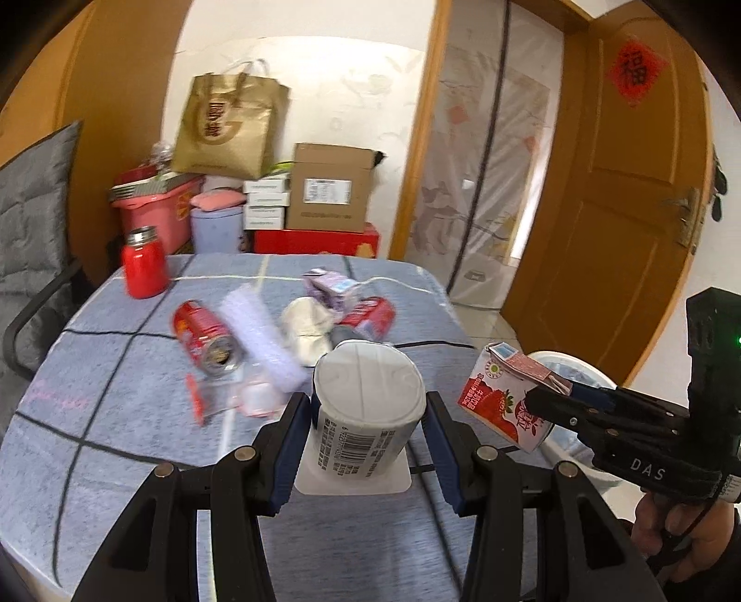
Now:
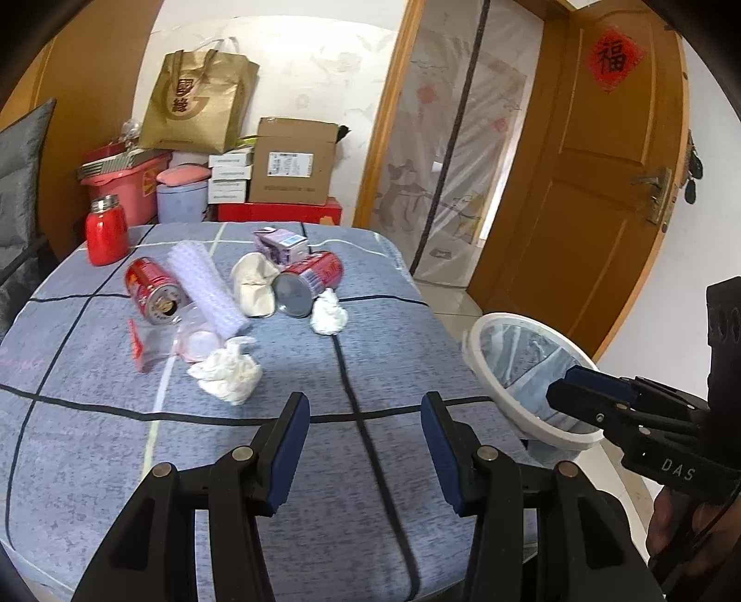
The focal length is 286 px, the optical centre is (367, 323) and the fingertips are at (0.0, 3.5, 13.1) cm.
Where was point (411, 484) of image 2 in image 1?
[465, 530]
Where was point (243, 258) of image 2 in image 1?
[295, 303]
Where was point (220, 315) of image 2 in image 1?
[280, 370]
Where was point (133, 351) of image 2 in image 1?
[189, 402]
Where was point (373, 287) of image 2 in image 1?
[423, 332]
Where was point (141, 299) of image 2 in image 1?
[194, 349]
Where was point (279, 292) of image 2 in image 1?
[336, 342]
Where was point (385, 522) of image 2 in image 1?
[443, 565]
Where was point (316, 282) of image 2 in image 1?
[373, 333]
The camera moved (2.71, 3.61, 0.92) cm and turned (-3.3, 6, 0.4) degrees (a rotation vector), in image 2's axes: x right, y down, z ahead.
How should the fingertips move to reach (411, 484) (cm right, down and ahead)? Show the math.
In image 1: (465, 530)
Lens distortion: too large to triangulate
Depth by eye ≈ 16.8 cm
Right of the camera ≈ 3.0 cm
Down from the camera ≈ 10.8 cm
Offset = (right, down, depth) - fingertips = (3.0, 10.8, 16.8) - (0.0, 3.5, 13.1) = (3.0, 7.3, 3.7) cm
If I closed now, would that point be between the fingertips? no
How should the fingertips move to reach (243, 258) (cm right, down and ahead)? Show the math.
In image 1: (295, 303)
Lens distortion: too large to triangulate
Depth by eye ≈ 31.8 cm
Right of the camera ≈ -15.0 cm
Down from the camera ≈ -7.9 cm
Offset = (right, down, depth) - fingertips = (-15.0, -7.9, 31.8) - (0.0, 3.5, 13.1) = (-15.0, -11.4, 18.7) cm
If I closed now, would that point be between the fingertips? no
